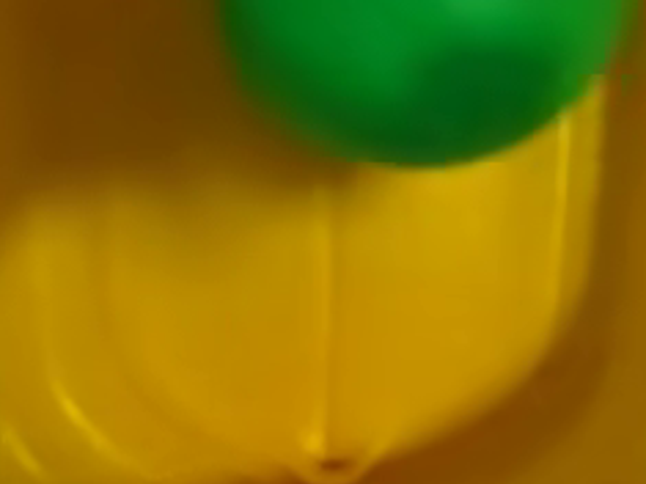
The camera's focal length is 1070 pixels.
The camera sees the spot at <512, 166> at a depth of 22.1 cm.
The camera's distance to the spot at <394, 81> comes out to 14.5 cm.
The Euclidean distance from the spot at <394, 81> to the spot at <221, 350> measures 10.2 cm.
